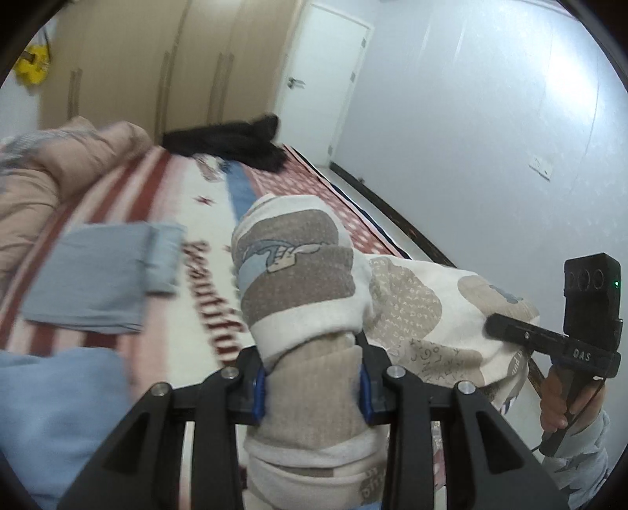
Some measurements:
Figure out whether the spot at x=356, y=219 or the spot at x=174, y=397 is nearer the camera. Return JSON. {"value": "spot at x=174, y=397"}
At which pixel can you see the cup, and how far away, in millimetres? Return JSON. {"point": null, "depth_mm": null}
